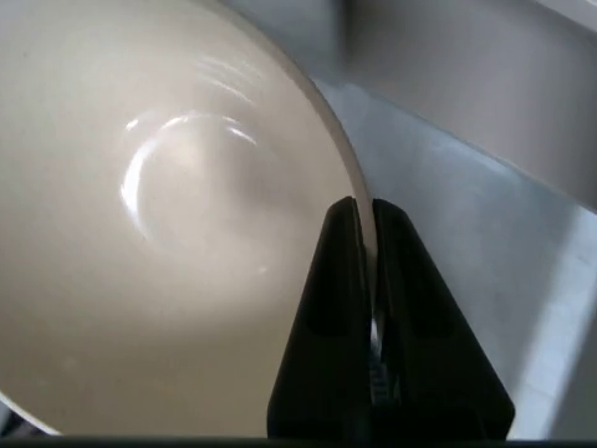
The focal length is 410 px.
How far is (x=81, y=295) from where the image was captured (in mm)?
182

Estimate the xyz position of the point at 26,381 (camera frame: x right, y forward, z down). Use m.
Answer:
(-0.101, 0.160, 0.059)

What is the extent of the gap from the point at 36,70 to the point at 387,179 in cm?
51.6

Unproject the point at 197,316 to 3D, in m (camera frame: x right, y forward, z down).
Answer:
(-0.045, 0.186, 0.041)

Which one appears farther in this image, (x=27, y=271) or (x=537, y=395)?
(x=537, y=395)

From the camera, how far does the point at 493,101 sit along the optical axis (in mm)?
478

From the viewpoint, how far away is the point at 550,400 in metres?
0.58

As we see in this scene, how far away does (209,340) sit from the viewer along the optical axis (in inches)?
7.10

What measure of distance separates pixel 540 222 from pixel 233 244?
0.56 meters

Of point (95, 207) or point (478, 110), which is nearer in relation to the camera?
point (95, 207)

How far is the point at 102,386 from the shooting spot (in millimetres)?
168

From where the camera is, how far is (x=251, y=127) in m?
0.17

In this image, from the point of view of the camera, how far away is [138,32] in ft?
0.49

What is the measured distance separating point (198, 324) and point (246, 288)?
27 mm

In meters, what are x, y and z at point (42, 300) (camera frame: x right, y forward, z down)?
(-0.104, 0.175, 0.031)

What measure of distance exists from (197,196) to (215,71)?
0.06 meters

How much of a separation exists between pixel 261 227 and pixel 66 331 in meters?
0.09

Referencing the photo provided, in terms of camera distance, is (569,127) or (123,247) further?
(569,127)

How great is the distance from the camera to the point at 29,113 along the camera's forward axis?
163mm

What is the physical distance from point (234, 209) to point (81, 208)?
0.07 m

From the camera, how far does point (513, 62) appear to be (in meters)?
0.47
